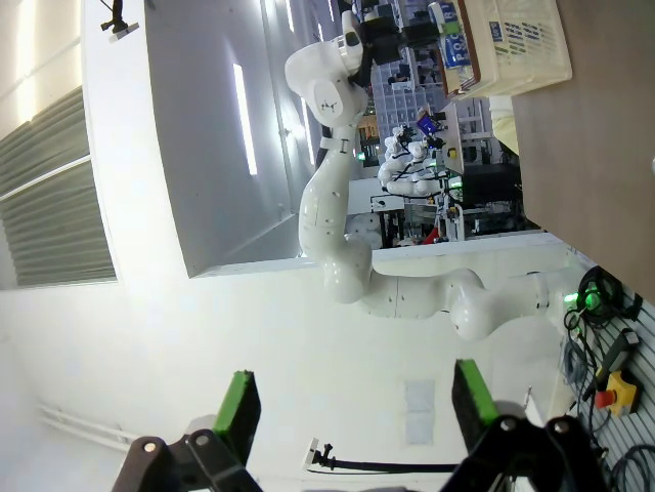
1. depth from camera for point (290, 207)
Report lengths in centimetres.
396.3
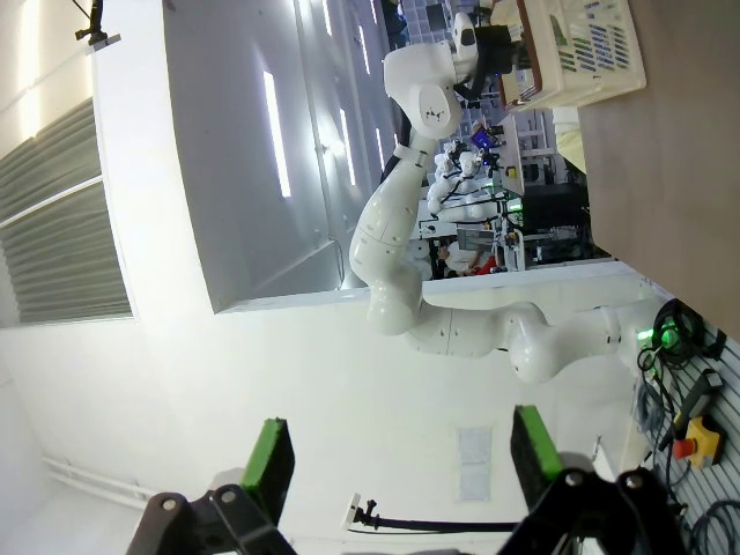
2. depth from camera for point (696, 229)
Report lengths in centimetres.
46.3
